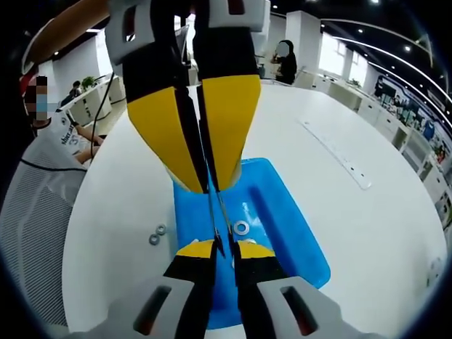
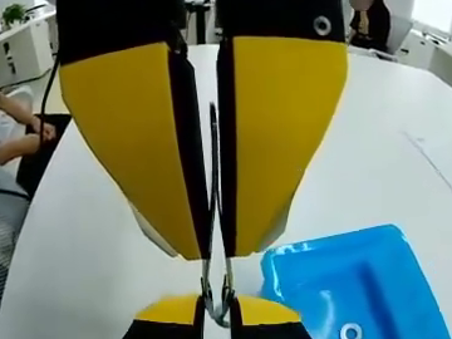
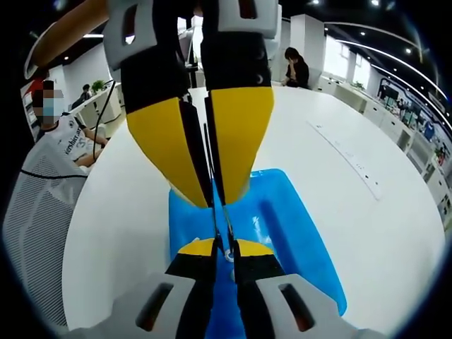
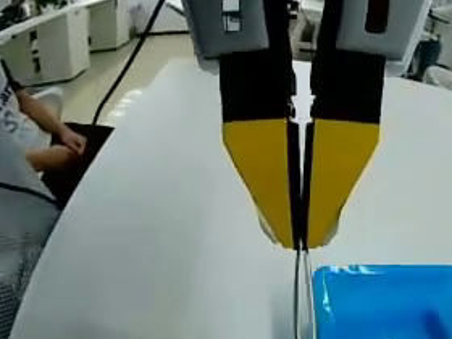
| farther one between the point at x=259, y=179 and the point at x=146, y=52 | the point at x=146, y=52 |
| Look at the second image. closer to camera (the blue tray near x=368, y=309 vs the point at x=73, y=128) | the blue tray near x=368, y=309 |
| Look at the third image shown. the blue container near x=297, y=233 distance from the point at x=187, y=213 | 11.6 centimeters |
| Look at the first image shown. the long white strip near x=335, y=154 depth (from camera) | 30.0 centimeters |
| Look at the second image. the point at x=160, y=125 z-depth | 4.5 centimeters |
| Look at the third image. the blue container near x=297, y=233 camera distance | 12.5 centimeters |
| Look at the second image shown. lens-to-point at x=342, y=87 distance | 4.4 centimeters |
